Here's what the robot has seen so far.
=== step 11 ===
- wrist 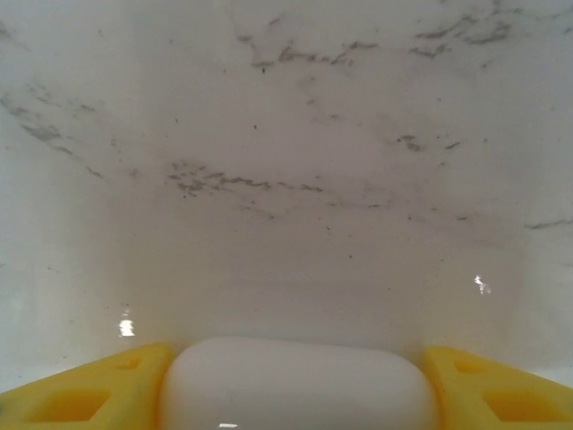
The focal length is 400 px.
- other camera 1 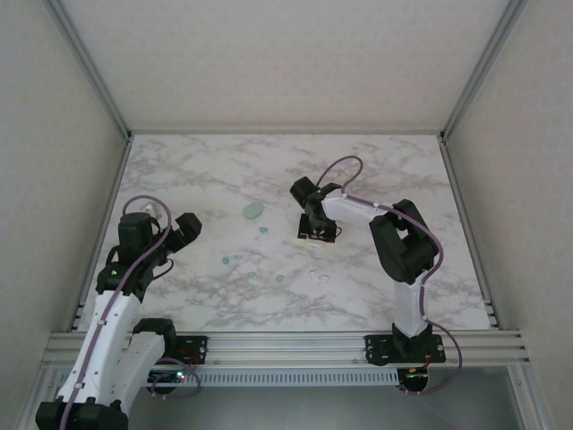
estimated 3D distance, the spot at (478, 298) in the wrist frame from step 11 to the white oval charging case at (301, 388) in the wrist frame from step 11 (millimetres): 43
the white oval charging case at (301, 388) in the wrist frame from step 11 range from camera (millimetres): 78
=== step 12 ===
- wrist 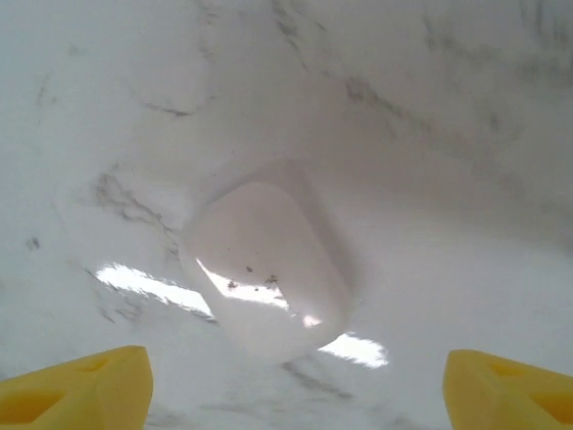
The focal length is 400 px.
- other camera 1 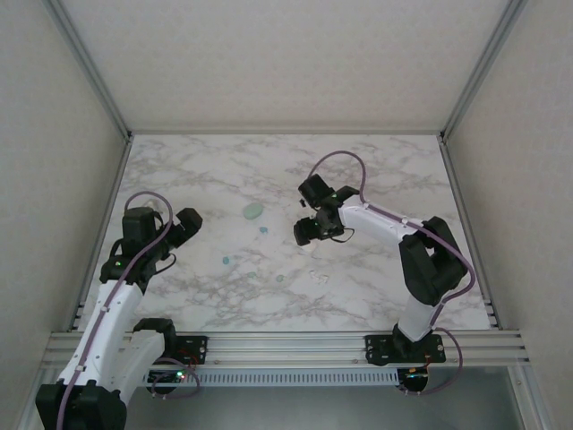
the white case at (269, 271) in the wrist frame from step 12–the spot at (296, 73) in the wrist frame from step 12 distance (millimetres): 65
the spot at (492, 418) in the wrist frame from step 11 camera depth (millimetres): 61
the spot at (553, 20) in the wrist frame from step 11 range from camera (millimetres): 69
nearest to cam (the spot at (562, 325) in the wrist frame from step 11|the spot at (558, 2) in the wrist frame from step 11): spot at (558, 2) in the wrist frame from step 11
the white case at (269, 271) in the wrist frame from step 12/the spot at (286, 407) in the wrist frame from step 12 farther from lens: spot at (286, 407) in the wrist frame from step 12
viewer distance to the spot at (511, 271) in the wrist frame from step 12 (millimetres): 134
